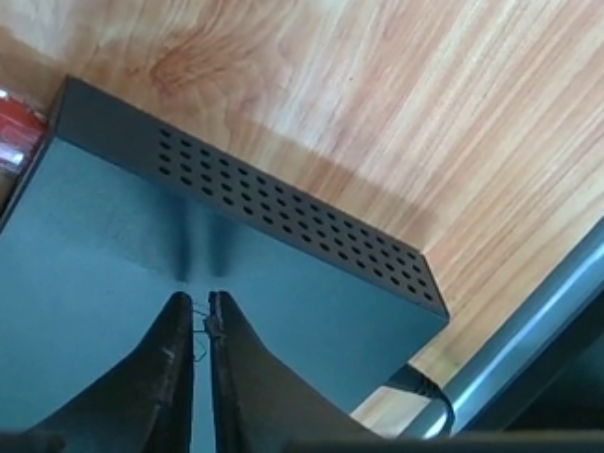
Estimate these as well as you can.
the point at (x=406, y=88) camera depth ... 6.4 inches
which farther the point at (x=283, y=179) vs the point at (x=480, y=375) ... the point at (x=480, y=375)
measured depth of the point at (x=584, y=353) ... 8.4 inches
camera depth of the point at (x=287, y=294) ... 6.2 inches
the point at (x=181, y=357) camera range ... 4.4 inches
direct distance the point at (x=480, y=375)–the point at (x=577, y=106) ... 3.5 inches
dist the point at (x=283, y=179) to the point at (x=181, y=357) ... 2.7 inches
